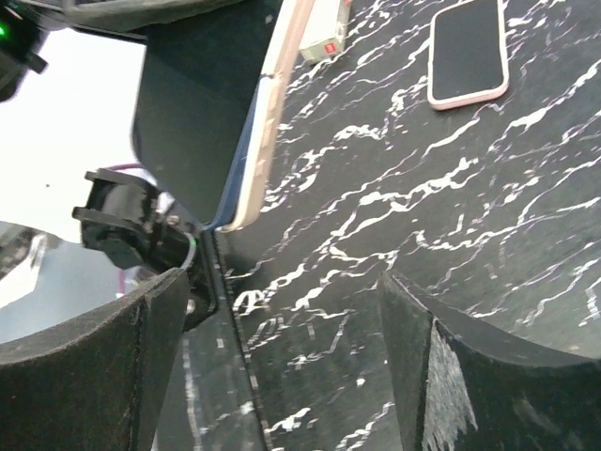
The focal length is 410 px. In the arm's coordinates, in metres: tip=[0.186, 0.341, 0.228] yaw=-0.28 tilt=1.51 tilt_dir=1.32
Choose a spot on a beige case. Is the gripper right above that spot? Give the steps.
Beige case: pixel (291, 21)
Going straight down, the gripper lands at: (439, 398)
Offset right in the image ≈ 0.041 m (as if seen from straight overhead; perspective puts the point's pixel left of the landing spot)
Offset up in the image ≈ 0.045 m
Image right, in the arm's axes = (cos(yaw), sin(yaw)) = (cos(-0.28), sin(-0.28)) = (0.961, -0.276)
Image up, in the arm's axes = (-sin(yaw), cos(yaw)) = (0.276, 0.961)
Move = offset right × image right + offset up × image up = 0.041 × (0.961, -0.276) + 0.045 × (0.276, 0.961) = (0.052, 0.032) m
Goal = tip + move = (0.186, 0.341) + (0.052, 0.032) = (0.238, 0.373) m
Distance to move = √(0.052² + 0.032²) = 0.061 m
Lined up (within 0.02 m)? 0.061 ≥ 0.02, so no
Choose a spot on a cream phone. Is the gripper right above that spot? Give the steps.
Cream phone: pixel (469, 60)
Going straight down, the gripper lands at: (439, 398)
Offset right in the image ≈ 0.107 m
Offset up in the image ≈ 0.314 m
Image right, in the arm's axes = (cos(yaw), sin(yaw)) = (cos(-0.28), sin(-0.28)) = (0.961, -0.276)
Image up, in the arm's axes = (-sin(yaw), cos(yaw)) = (0.276, 0.961)
Move = offset right × image right + offset up × image up = 0.107 × (0.961, -0.276) + 0.314 × (0.276, 0.961) = (0.189, 0.272) m
Goal = tip + move = (0.186, 0.341) + (0.189, 0.272) = (0.375, 0.613) m
Distance to move = √(0.189² + 0.272²) = 0.331 m
Lined up (within 0.02 m)? 0.331 ≥ 0.02, so no
